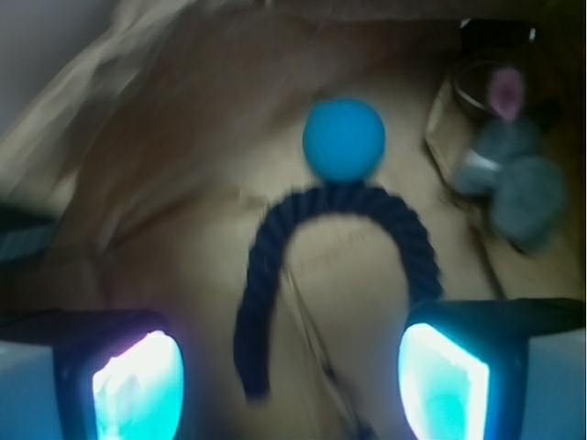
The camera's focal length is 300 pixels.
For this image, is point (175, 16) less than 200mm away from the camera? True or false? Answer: true
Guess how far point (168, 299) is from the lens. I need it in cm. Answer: 17.4cm
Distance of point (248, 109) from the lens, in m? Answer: 0.157m
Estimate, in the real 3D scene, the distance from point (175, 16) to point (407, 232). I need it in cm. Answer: 13.5cm
